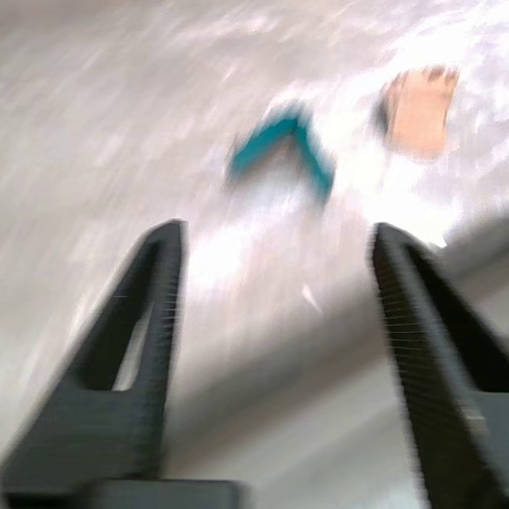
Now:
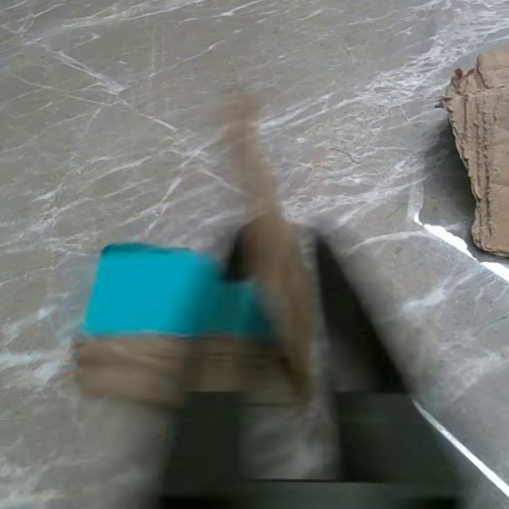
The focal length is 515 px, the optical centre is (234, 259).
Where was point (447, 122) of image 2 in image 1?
[384, 99]
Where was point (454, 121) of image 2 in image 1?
[386, 99]
